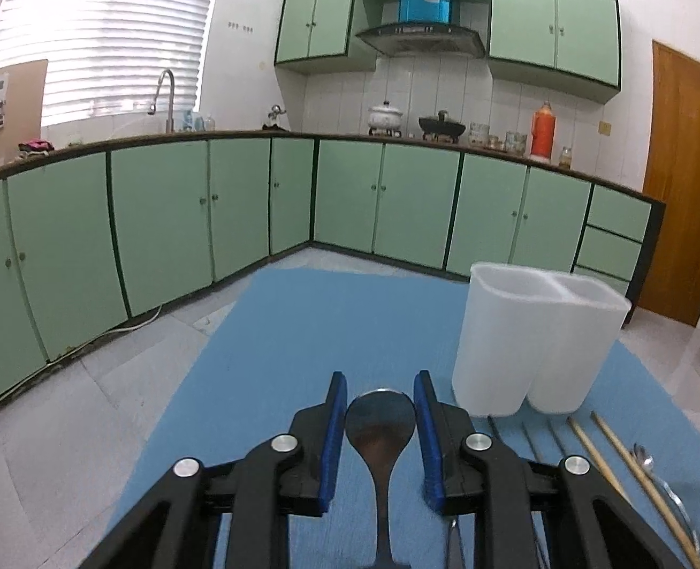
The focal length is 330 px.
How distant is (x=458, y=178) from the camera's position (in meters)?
1.677

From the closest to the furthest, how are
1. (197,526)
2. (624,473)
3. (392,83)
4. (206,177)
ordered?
(197,526) → (624,473) → (206,177) → (392,83)

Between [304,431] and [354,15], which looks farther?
[354,15]

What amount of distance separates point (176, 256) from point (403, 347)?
1304 millimetres

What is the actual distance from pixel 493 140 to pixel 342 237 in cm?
115.1

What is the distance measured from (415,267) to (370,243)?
333 mm

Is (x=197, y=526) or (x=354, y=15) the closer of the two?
(x=197, y=526)

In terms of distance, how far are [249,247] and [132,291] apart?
2.371 feet

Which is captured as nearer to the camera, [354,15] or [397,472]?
[397,472]

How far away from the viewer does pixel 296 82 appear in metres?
2.365

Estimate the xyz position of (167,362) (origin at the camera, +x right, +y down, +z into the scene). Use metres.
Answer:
(-0.684, 0.279, 1.058)

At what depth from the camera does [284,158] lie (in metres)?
1.823

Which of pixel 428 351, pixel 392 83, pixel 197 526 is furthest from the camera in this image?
pixel 392 83

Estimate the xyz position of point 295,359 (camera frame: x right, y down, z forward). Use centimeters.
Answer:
(-5.6, 7.7, 32.8)

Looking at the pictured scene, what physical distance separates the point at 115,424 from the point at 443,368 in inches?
39.02

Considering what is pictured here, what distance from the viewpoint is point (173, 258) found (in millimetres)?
1320

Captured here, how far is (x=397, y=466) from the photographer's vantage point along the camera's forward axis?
21.5 centimetres

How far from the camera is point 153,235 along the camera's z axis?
119.4 centimetres

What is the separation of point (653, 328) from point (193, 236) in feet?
9.074

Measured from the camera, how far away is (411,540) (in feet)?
0.516

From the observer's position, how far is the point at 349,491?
0.636ft

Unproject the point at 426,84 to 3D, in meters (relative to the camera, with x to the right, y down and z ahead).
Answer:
(0.526, -1.467, 2.033)

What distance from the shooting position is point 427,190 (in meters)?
1.791
